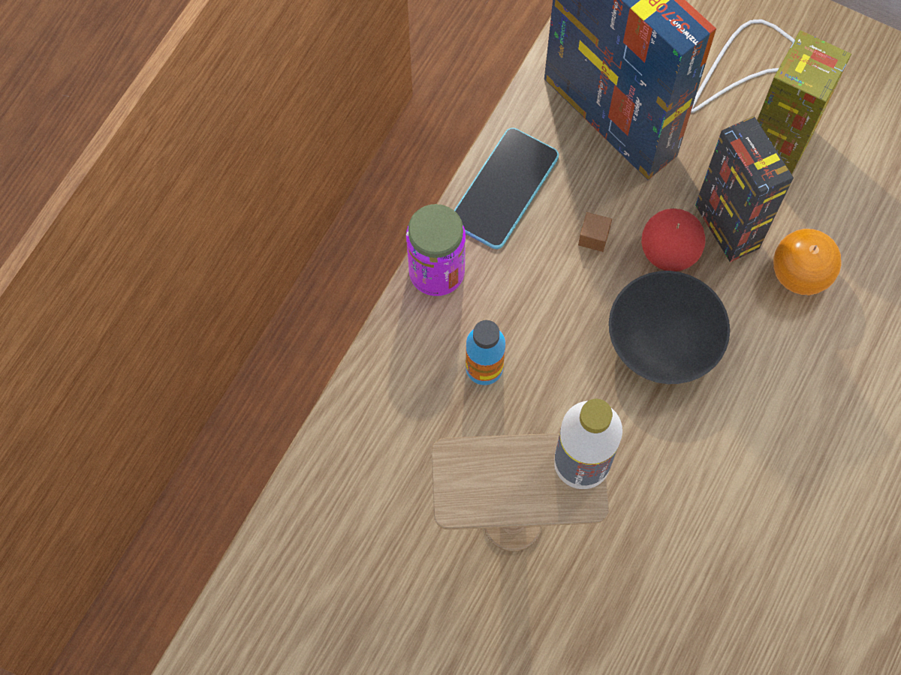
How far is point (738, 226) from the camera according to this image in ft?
5.68

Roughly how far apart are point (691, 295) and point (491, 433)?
29.5 cm

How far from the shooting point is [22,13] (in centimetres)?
289.3

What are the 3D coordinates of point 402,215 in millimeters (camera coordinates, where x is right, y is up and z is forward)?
(-90, 228, 2737)

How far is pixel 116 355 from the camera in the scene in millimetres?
2065

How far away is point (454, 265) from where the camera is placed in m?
1.72

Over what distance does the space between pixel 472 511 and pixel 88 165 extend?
0.63 m

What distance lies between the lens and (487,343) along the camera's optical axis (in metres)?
1.65

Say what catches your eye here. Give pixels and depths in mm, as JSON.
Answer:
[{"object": "phone", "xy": [505, 187], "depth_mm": 1836}]

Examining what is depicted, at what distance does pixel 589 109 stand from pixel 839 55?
1.038 feet

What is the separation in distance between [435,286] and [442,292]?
0.02 metres

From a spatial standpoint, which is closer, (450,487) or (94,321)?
(450,487)

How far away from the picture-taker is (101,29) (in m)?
2.88

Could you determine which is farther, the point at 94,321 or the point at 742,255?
the point at 94,321

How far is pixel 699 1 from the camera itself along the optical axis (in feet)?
6.37

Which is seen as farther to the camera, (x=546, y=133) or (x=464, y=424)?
(x=546, y=133)

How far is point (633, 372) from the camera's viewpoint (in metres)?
1.76

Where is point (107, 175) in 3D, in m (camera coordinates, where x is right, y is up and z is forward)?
(-0.415, 0.196, 1.775)
